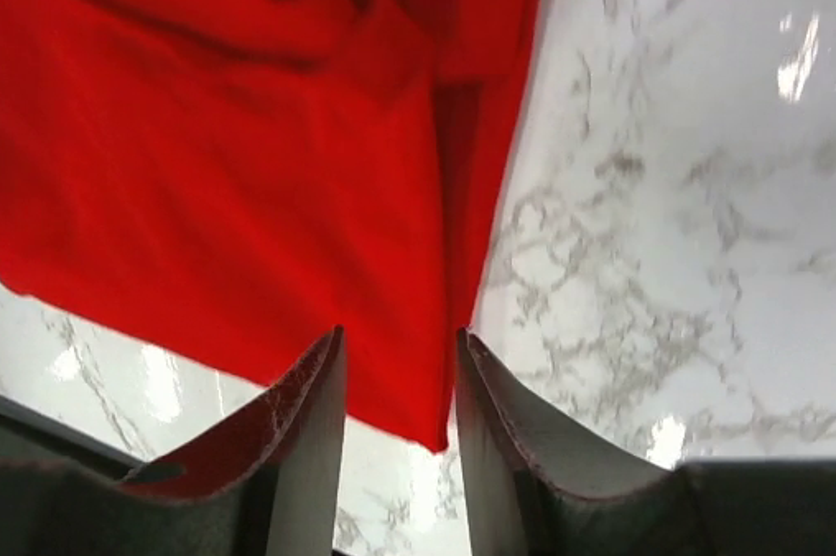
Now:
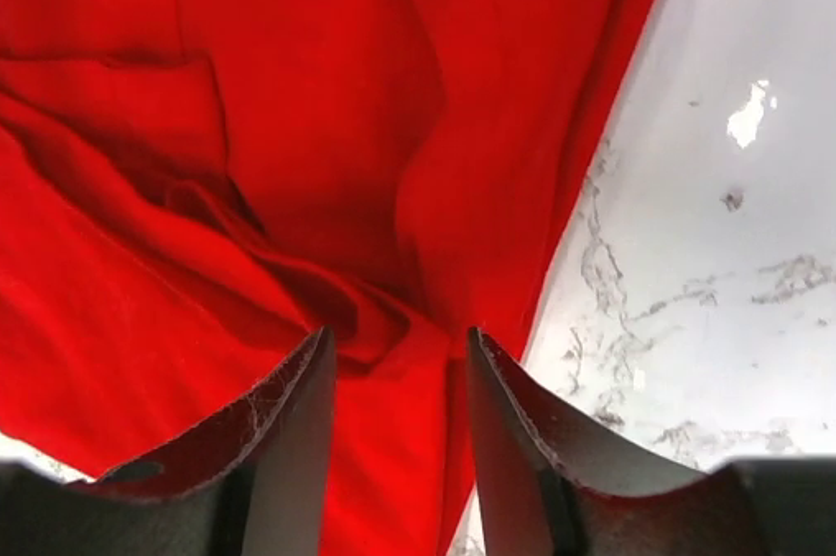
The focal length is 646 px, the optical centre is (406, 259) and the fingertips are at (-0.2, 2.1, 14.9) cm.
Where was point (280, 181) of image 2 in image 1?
out of view
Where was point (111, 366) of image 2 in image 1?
[95, 179]
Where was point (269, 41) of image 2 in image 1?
out of view
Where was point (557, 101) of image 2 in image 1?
out of view
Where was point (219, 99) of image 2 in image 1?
out of view
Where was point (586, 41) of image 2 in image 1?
out of view
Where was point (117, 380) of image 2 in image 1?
[103, 195]
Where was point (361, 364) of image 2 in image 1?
[321, 60]
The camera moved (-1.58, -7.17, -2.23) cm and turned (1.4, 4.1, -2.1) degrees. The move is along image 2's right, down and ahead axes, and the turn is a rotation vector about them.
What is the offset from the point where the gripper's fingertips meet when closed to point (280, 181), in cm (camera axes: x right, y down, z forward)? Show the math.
In image 1: out of view, so can't triangulate
Depth ≈ 19.0 cm
Right of the camera = (x - centre x) × depth / focal length = (280 - 406) × 19.0 / 646 = -3.7 cm
Down from the camera = (y - centre y) × depth / focal length = (181 - 259) × 19.0 / 646 = -2.3 cm
Offset = (right, down, depth) - fingertips = (-3.7, -2.3, 19.0) - (-0.2, 2.1, 14.9) = (-3.5, -4.4, 4.1) cm
Between the fingers? no
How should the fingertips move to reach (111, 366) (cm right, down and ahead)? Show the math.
In image 1: (95, 179)
Lens distortion: small
Without the rotation = (95, 179) rotated by (-1.4, -4.1, 2.1) degrees = (40, 180)
Disparity in y = 180 - 366 = -186 px
Pixels from centre = 180 - 259 = -79 px
Depth = (focal length × move down - pixels from centre × move ahead) / disparity = (646 × (-7.17) - (-79) × (-2.23)) / (-186) = (-4631.82 - 176.17) / (-186) = -4807.99 / (-186) = 25.8 cm
Right of the camera ≈ -12.0 cm
Down from the camera ≈ 4.3 cm
Offset = (right, down, depth) - fingertips = (-12.0, 4.3, 25.8) - (-0.2, 2.1, 14.9) = (-11.8, 2.2, 10.9) cm
Between the fingers? no
